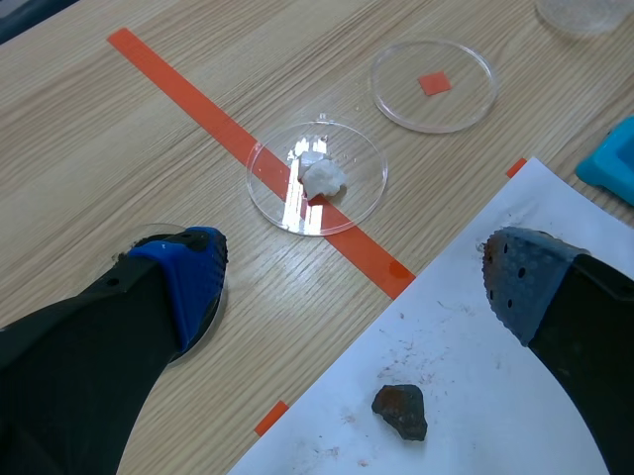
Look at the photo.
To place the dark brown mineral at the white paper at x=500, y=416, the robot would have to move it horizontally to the right in the image.
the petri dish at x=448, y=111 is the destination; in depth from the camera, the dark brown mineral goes farther
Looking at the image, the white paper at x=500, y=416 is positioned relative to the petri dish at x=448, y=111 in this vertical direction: down.
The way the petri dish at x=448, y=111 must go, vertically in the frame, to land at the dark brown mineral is down.
